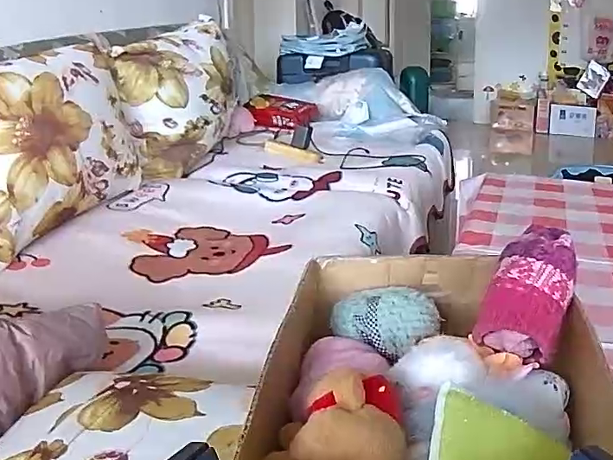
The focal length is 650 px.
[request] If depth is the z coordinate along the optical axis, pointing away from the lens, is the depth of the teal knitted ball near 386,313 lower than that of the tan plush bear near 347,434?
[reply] No.
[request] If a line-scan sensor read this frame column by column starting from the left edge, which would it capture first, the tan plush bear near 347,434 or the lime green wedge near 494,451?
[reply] The tan plush bear.
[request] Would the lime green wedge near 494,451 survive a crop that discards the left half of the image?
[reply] Yes.
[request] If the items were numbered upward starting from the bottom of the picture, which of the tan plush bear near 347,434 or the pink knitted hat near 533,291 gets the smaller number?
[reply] The tan plush bear.
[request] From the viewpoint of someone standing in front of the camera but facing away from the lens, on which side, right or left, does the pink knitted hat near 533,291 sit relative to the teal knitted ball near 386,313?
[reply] Right.
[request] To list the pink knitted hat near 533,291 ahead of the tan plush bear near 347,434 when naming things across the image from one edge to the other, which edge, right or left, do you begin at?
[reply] Right.
